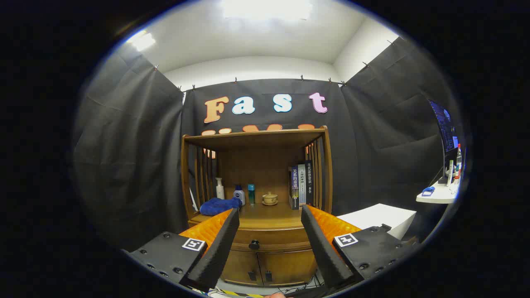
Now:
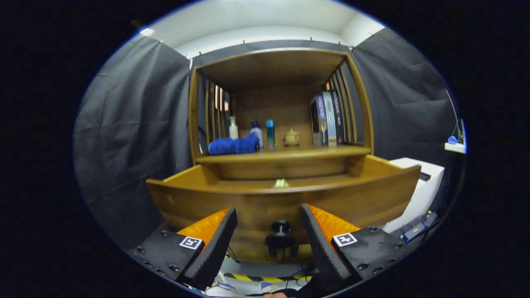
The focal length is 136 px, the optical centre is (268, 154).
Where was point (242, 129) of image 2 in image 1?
[228, 186]
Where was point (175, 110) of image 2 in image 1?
[167, 150]
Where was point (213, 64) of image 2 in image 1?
[200, 138]
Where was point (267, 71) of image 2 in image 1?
[250, 142]
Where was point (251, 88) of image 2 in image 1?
[236, 149]
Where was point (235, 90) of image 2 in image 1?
[221, 149]
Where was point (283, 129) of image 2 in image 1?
[263, 189]
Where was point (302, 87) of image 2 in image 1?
[282, 149]
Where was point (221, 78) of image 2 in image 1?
[209, 144]
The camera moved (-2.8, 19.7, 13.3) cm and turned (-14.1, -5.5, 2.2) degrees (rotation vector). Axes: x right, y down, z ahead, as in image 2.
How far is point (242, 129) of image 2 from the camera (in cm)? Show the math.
In image 1: (228, 186)
Lens distortion: too large to triangulate
Estimated depth ~ 75.4 cm
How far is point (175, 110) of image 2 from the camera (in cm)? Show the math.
In image 1: (167, 150)
Lens distortion: too large to triangulate
Estimated depth ~ 97.2 cm
